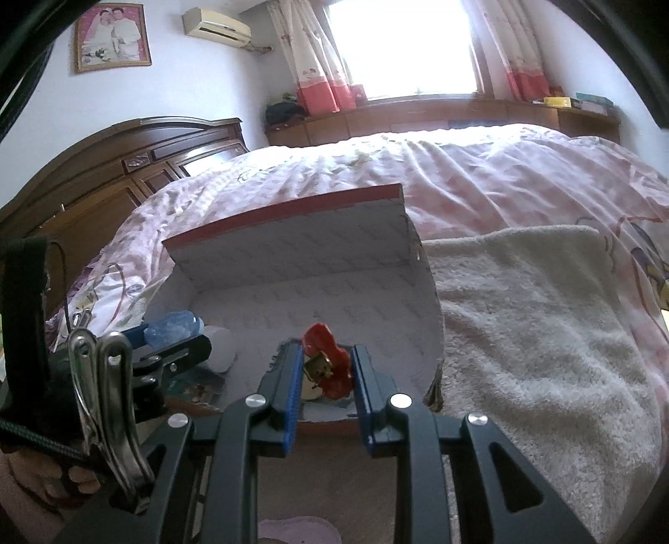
Input: How far away does point 428,85 sit from the point where this was shot? Roughly is fine.
Output: 186 centimeters
Input: More than 400 centimeters between the camera and point 233,111? (yes/no)
Output: no
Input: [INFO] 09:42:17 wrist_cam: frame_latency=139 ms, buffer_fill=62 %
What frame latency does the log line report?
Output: 139 ms
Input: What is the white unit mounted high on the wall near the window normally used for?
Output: It is an air conditioner, used to cool the air in a room.
Input: Work out how far the red clip @ 328,356 is from the camera's viewpoint. Roughly is fine.
Output: 12 centimeters
Input: Estimate the distance from the camera to point 252,289. Roughly is fine.
Output: 29 centimeters
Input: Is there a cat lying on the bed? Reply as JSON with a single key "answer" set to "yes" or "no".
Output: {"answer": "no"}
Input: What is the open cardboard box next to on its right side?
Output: The open box is next to a pale, fluffy towel or blanket.
